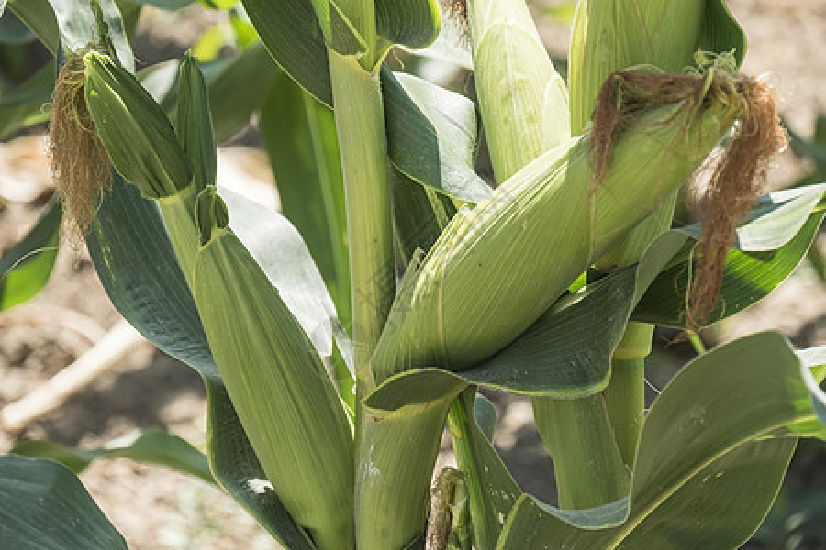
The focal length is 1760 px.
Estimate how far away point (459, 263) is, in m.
0.856
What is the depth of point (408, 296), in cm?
88.3
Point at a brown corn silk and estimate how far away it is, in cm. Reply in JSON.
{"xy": [727, 169], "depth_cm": 82.2}
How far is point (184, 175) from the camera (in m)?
0.926
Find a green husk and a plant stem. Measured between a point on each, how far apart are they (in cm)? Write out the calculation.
Green husk: at (553, 226), depth ≈ 83.0 cm
Plant stem: at (366, 204), depth ≈ 93.1 cm
Gap in the image plane ≈ 9.2 cm
Depth gap = 93.1 - 83.0 = 10.1 cm
Distance = √(gap in the image plane² + depth gap²) = √(9.2² + 10.1²) = 13.7 cm
